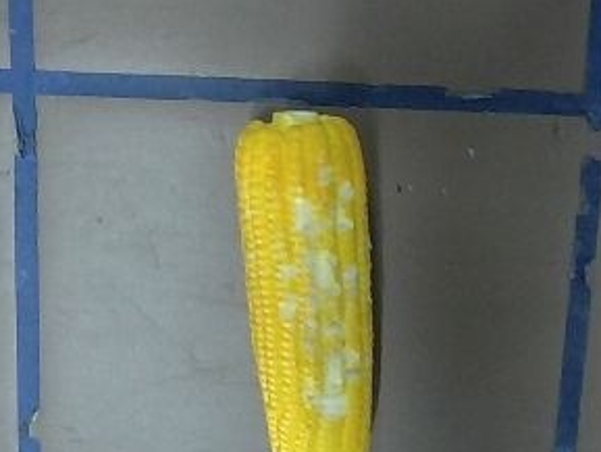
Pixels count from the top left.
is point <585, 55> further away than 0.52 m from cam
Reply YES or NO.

NO

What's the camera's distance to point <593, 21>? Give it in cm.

Roughly 38.2 cm

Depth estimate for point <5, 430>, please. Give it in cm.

Roughly 42.1 cm

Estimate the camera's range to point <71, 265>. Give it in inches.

Roughly 15.9 in

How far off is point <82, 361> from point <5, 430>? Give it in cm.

Roughly 4.7 cm

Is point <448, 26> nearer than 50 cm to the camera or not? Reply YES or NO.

YES

